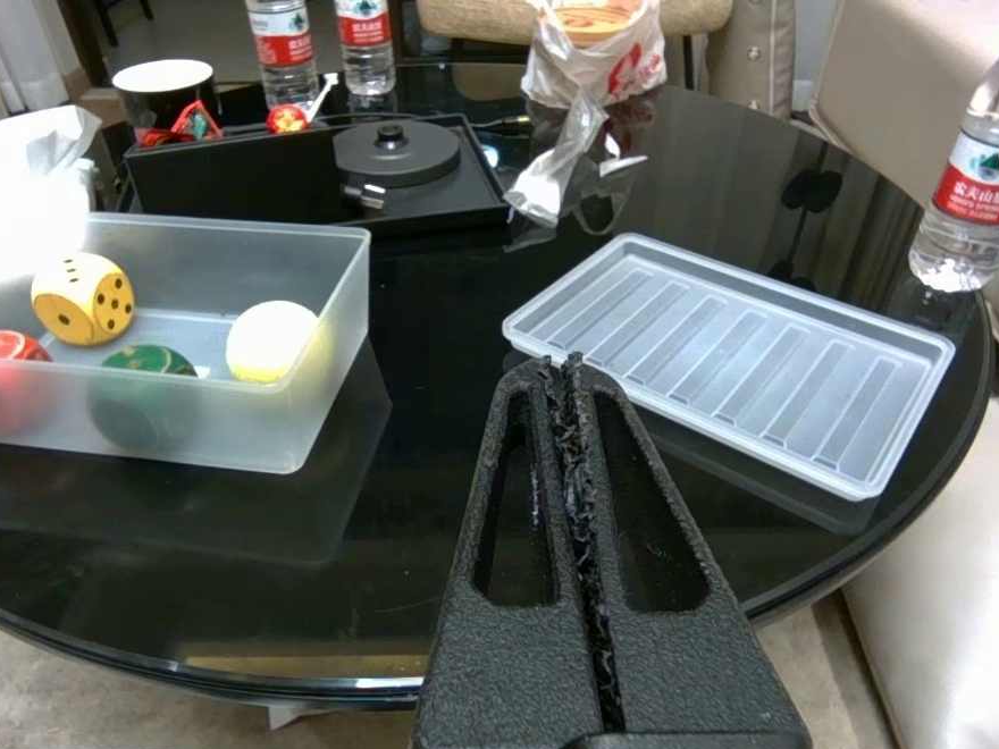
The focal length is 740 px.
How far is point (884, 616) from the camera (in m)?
0.753
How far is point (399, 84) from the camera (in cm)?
94.6
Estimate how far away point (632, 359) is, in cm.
51.0
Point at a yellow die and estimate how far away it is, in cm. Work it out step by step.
Location: (82, 299)
Opposite edges: (44, 324), (125, 276)
Size in pixels = sqrt((125 - 44)**2 + (324 - 276)**2) = 94 px
Real size ~ 6.4 cm
Depth = focal length * real size / size in pixels = 740 * 6.4 / 94 = 50.4 cm
